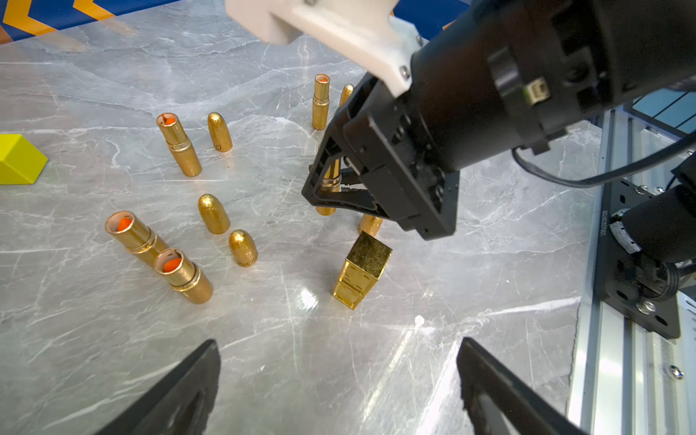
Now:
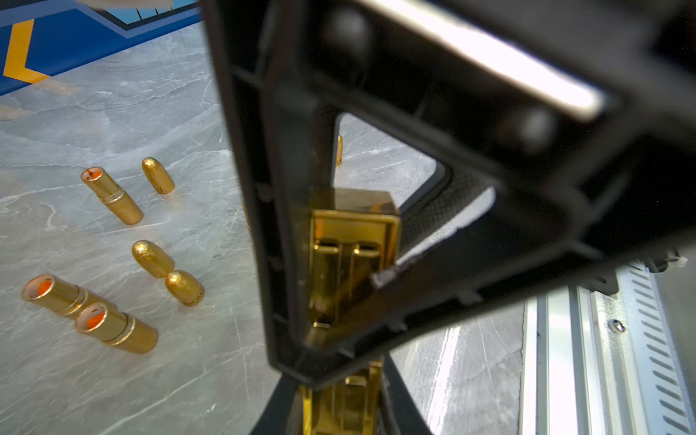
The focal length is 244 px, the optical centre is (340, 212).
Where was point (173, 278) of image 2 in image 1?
[238, 237]
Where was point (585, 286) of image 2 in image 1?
[641, 324]
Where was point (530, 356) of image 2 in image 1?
[577, 385]
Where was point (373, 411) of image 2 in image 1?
moved
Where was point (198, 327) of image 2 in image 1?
[250, 289]
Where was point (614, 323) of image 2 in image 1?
[671, 369]
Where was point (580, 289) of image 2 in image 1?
[635, 326]
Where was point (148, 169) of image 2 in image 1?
[213, 124]
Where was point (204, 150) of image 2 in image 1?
[261, 115]
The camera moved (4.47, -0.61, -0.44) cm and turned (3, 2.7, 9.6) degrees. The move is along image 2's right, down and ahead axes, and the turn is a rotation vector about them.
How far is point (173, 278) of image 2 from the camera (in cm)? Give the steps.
In image 1: (238, 237)
Lens distortion: small
Without the rotation = (238, 237) rotated by (-3, -2.7, -9.6) degrees = (230, 269)
Shift in x = 230 - 173 = 57 px
Pixels from centre = 230 - 340 = -110 px
Depth = (focal length · move right - pixels from centre · move ahead) / shift = (244 · 4.47 - (-110) · (-0.44)) / 57 = (1090.68 - 48.4) / 57 = 1042.28 / 57 = 18.3 cm
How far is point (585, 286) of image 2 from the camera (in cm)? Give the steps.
In image 1: (641, 324)
Lens distortion: small
Without the rotation = (641, 324) rotated by (-3, -2.7, -9.6) degrees = (634, 283)
Shift in x = 634 - 585 = 49 px
Pixels from centre = 634 - 340 = 294 px
Depth = (focal length · move right - pixels from centre · move ahead) / shift = (244 · 4.47 - 294 · (-0.44)) / 49 = (1090.68 - (-129.36)) / 49 = 1220.04 / 49 = 24.9 cm
